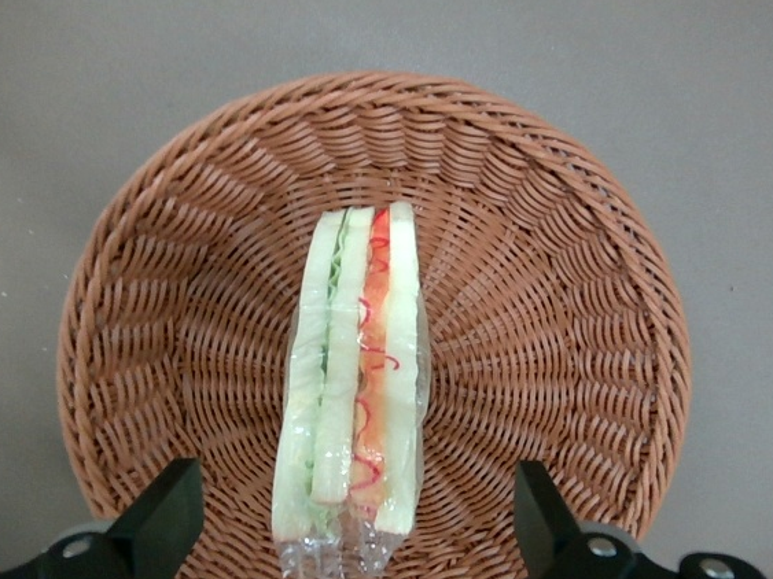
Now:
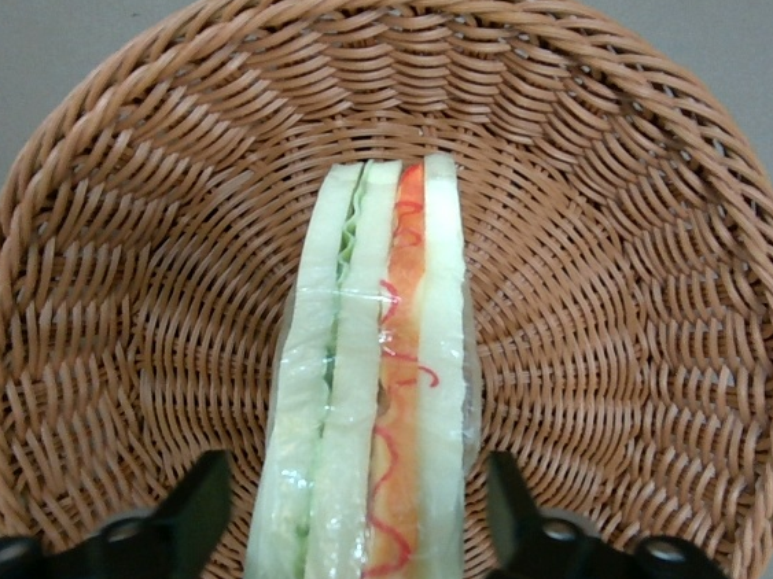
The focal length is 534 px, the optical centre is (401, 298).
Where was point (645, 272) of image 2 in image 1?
[568, 280]
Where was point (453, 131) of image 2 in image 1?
[413, 180]
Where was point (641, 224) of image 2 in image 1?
[559, 244]
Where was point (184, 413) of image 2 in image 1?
[218, 406]
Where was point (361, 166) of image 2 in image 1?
[344, 212]
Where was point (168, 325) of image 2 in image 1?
[203, 338]
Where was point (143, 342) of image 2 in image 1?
[184, 352]
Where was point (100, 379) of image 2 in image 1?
[154, 382]
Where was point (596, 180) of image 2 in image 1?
[523, 213]
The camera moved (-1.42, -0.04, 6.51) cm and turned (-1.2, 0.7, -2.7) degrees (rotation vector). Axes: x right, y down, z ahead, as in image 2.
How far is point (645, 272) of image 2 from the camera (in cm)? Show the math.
Match in image 1: (568, 280)
Lens distortion: small
Corrected for the turn = (568, 280) rotated by (1.2, -0.7, 2.7) degrees = (562, 277)
Shift in x = 562 − 645 = -83 px
Pixels from centre = 562 − 401 = 161 px
Depth = (focal length × move right − pixels from centre × move ahead) / shift = (534 × (-1.42) − 161 × 6.51) / (-83) = (-758.28 − 1048.11) / (-83) = -1806.39 / (-83) = 21.8 cm
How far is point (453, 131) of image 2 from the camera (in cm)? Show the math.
Match in image 1: (413, 180)
Lens distortion: small
Corrected for the turn = (413, 180) rotated by (1.2, -0.7, 2.7) degrees = (412, 169)
Shift in x = 412 − 453 = -41 px
Pixels from centre = 412 − 401 = 11 px
Depth = (focal length × move right − pixels from centre × move ahead) / shift = (534 × (-1.42) − 11 × 6.51) / (-41) = (-758.28 − 71.61) / (-41) = -829.89 / (-41) = 20.2 cm
